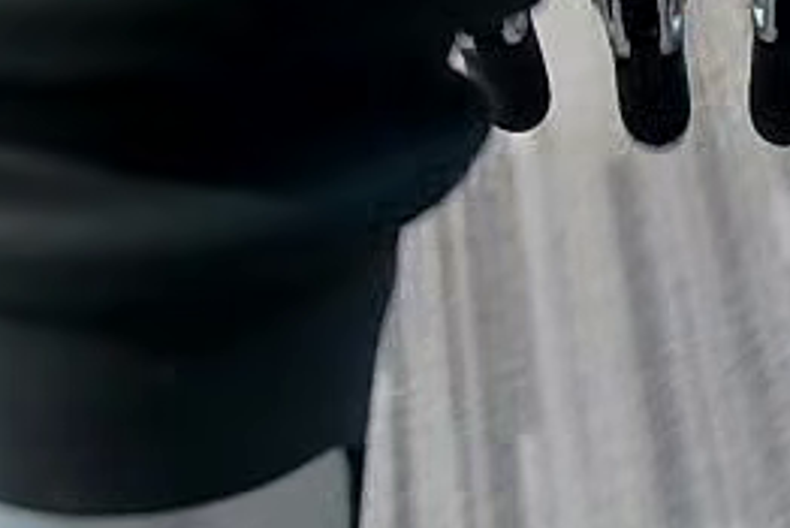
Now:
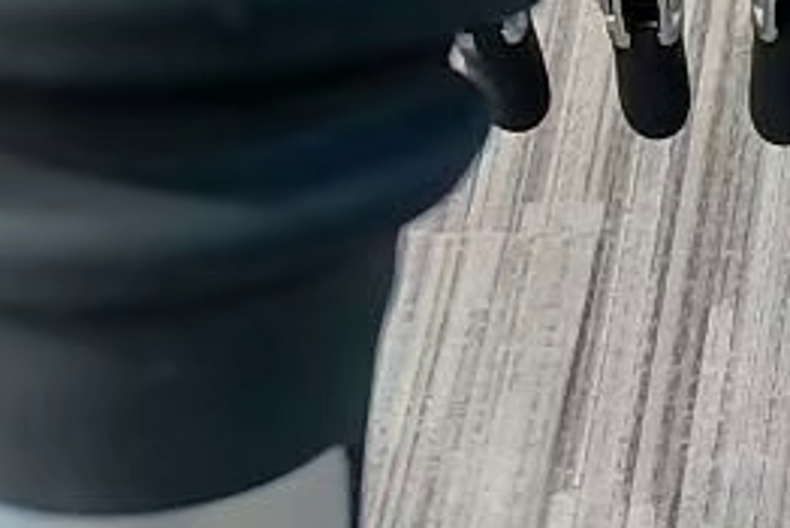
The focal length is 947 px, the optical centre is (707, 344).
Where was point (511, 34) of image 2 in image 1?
on the gripper
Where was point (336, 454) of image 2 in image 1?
on the gripper
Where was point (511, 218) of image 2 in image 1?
hidden
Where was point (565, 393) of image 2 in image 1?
out of view
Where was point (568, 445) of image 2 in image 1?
out of view
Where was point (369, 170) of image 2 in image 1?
on the gripper
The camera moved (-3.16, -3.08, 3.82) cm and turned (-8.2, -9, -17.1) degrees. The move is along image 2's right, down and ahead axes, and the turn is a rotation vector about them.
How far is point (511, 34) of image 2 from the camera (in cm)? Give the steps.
Match in image 1: it moves with the camera, so can't triangulate
Depth by eye ≈ 14.9 cm
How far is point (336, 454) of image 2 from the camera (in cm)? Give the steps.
Match in image 1: it moves with the camera, so can't triangulate
Depth by eye ≈ 7.3 cm
